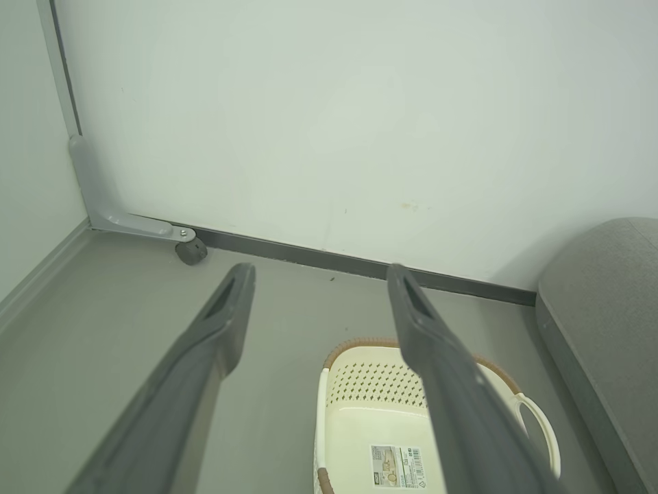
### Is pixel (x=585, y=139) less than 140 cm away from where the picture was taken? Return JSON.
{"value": true}

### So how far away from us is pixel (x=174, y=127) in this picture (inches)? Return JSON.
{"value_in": 24.0}

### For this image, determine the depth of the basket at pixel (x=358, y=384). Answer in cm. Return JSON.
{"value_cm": 53.2}

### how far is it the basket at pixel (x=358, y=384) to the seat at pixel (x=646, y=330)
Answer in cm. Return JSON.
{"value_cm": 44.9}

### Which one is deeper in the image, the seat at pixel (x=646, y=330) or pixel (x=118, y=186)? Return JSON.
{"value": "pixel (x=118, y=186)"}

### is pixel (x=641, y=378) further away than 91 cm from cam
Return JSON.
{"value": false}

